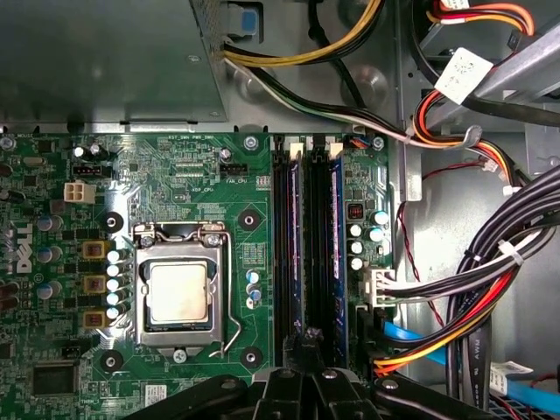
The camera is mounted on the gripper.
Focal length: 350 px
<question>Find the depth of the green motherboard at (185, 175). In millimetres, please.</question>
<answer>approx. 193 mm</answer>
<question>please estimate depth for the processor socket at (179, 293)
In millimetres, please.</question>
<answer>approx. 184 mm</answer>
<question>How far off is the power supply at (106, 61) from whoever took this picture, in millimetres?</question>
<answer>approx. 130 mm</answer>
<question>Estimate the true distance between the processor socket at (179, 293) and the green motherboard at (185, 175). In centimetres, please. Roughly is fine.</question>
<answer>approx. 6 cm</answer>
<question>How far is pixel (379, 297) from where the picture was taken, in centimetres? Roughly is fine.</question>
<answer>approx. 17 cm</answer>
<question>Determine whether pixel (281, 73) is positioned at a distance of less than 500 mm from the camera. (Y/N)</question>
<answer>Y</answer>
